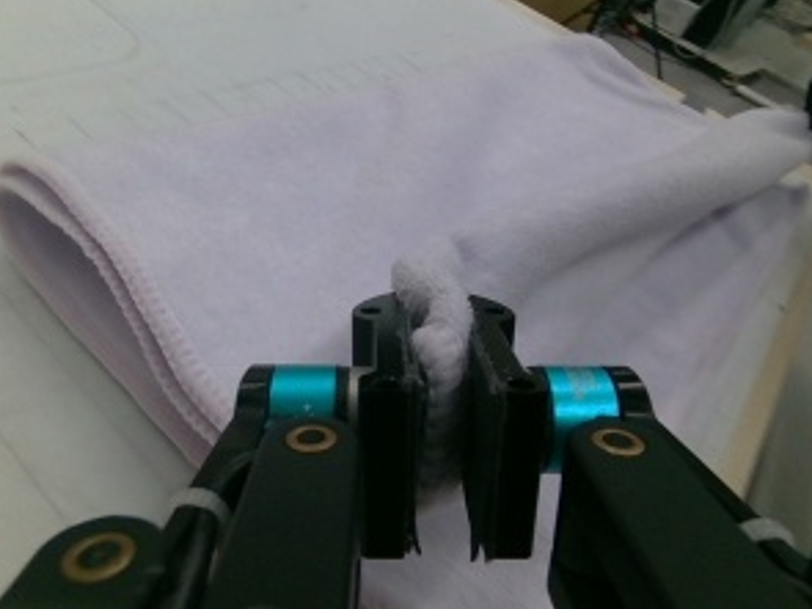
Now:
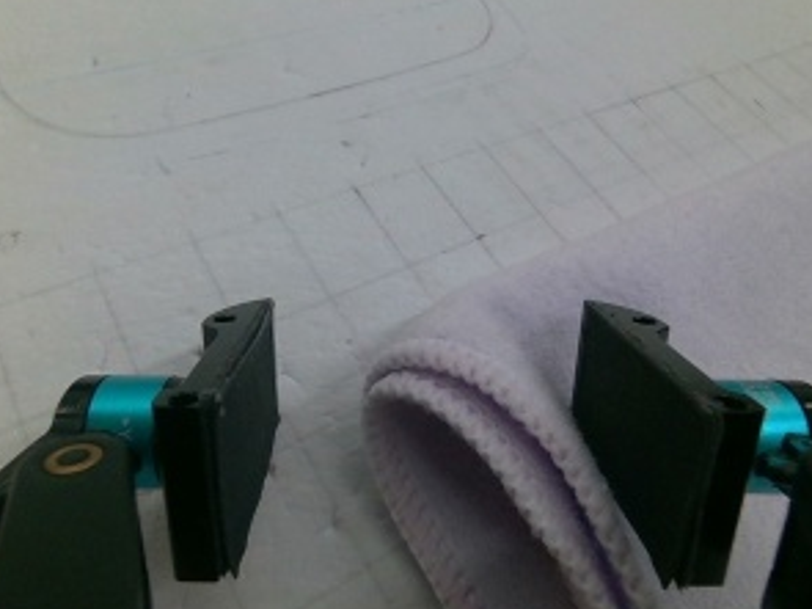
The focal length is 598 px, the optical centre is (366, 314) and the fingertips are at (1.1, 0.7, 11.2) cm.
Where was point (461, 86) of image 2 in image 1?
[108, 79]
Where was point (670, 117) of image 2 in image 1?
[264, 94]
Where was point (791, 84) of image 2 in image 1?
[357, 78]
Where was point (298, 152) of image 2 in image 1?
out of view
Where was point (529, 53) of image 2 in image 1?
[165, 62]
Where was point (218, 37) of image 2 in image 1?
out of view
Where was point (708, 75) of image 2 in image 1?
[299, 74]
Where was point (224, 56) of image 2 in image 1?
out of view
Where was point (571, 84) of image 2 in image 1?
[193, 78]
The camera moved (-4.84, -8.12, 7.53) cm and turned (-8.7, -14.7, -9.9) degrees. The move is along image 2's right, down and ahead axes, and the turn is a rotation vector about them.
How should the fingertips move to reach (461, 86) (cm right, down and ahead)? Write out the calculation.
Match in image 1: (108, 79)
Lens distortion: small
With the camera's turn undone = (108, 79) rotated by (8.7, 14.7, 9.9) degrees = (313, -42)
Parallax in x = 313 - 461 = -148 px
Pixels from centre = 313 - 366 = -53 px
Depth = (focal length · move right - pixels from centre · move ahead) / parallax = (598 · (-4.84) - (-53) · 7.53) / (-148) = (-2894.32 - (-399.09)) / (-148) = -2495.23 / (-148) = 16.9 cm
Right of the camera = (x - centre x) · depth / focal length = (461 - 366) · 16.9 / 598 = 2.7 cm
Down from the camera = (y - centre y) · depth / focal length = (86 - 314) · 16.9 / 598 = -6.4 cm
Offset = (right, down, depth) - fingertips = (2.7, -6.4, 16.9) - (1.1, 0.7, 11.2) = (1.6, -7.1, 5.7) cm
Between the fingers? no
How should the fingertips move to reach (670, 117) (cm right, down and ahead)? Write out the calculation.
Match in image 1: (264, 94)
Lens distortion: small
With the camera's turn undone = (264, 94) rotated by (8.7, 14.7, 9.9) degrees = (467, -17)
Parallax in x = 467 - 670 = -203 px
Pixels from centre = 467 - 366 = 101 px
Depth = (focal length · move right - pixels from centre · move ahead) / parallax = (598 · (-4.84) - 101 · 7.53) / (-203) = (-2894.32 - 760.53) / (-203) = -3654.85 / (-203) = 18.0 cm
Right of the camera = (x - centre x) · depth / focal length = (670 - 366) · 18.0 / 598 = 9.2 cm
Down from the camera = (y - centre y) · depth / focal length = (117 - 314) · 18.0 / 598 = -5.9 cm
Offset = (right, down, depth) - fingertips = (9.2, -5.9, 18.0) - (1.1, 0.7, 11.2) = (8.1, -6.6, 6.8) cm
Between the fingers? no
